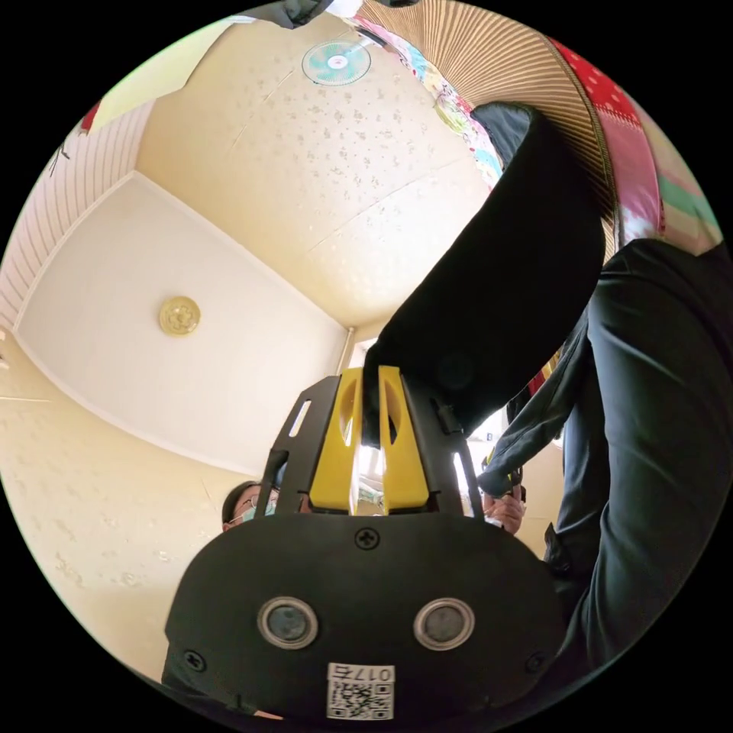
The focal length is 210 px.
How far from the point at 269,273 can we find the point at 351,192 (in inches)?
60.97

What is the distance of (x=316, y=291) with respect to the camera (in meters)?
2.64

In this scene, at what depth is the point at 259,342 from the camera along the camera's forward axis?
2.37 meters

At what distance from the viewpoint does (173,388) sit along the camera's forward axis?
1.69 metres

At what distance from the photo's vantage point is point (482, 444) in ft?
5.19

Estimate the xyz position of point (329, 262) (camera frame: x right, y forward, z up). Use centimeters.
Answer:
(-39.6, 212.4, 122.2)

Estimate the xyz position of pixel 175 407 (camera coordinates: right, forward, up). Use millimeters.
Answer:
(-1989, 1700, -339)

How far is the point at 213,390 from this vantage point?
6.581 ft

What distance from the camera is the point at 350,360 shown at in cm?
303.4

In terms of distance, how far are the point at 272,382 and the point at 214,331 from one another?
3.017ft

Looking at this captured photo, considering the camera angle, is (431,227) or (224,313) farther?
(224,313)

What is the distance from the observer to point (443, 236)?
1.53 m

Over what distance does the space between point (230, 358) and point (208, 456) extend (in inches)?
45.12

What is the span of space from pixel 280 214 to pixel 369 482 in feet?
9.39

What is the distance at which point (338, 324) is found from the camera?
3227mm

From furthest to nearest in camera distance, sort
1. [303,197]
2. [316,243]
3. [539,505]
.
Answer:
[316,243], [303,197], [539,505]

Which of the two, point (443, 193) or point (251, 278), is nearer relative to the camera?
point (443, 193)

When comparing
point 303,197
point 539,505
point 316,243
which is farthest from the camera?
point 316,243

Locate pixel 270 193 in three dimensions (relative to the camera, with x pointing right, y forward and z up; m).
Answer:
(-0.864, 1.413, 1.641)

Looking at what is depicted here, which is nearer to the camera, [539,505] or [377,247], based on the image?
[539,505]

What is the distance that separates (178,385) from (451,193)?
3007 mm

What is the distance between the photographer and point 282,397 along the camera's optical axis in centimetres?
260.3

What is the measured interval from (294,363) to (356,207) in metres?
1.96
